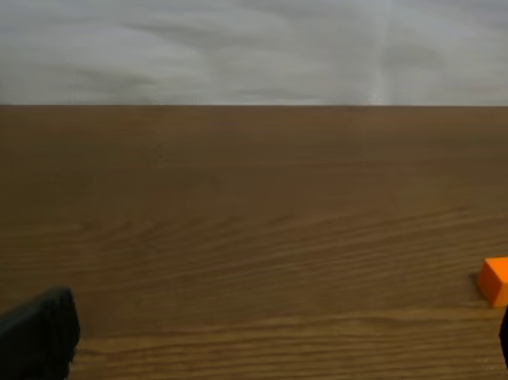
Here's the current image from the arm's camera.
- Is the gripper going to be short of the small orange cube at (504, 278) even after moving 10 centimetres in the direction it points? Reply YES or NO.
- YES.
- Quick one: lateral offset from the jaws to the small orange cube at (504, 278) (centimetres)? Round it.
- 15 centimetres right.
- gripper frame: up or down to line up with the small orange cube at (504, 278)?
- Down.
